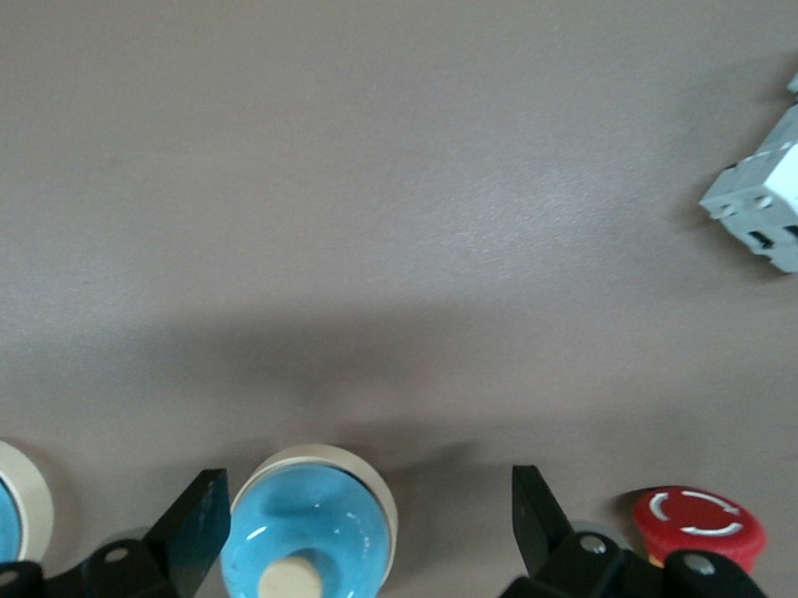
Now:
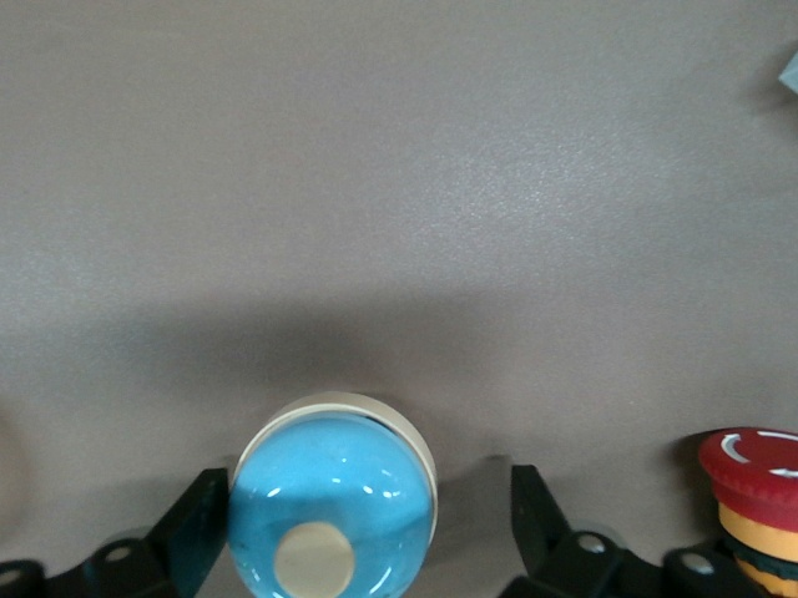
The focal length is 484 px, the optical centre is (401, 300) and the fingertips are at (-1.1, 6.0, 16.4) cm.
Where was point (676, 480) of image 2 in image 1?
[619, 527]
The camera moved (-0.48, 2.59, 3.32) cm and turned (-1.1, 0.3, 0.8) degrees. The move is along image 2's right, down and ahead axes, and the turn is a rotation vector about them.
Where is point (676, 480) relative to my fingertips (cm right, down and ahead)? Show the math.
Same point in image 1: (619, 527)
Lens distortion: small
With the camera's turn undone = (619, 527) rotated by (1.1, -0.3, -0.8) degrees = (617, 512)
Shift in x = 617 - 676 = -59 px
Pixels from centre = 617 - 401 = 216 px
Depth = (focal length × move right - pixels from centre × move ahead) / shift = (484 × (-0.48) - 216 × 3.32) / (-59) = (-232.32 - 717.12) / (-59) = -949.44 / (-59) = 16.1 cm
Right of the camera = (x - centre x) × depth / focal length = (676 - 401) × 16.1 / 484 = 9.1 cm
Down from the camera = (y - centre y) × depth / focal length = (480 - 300) × 16.1 / 484 = 6.0 cm
From the fingertips = (right, down, depth) - fingertips = (9.1, 6.0, 16.1) - (-1.1, 6.0, 16.4) = (10.2, 0.0, -0.3) cm
Between the fingers? no
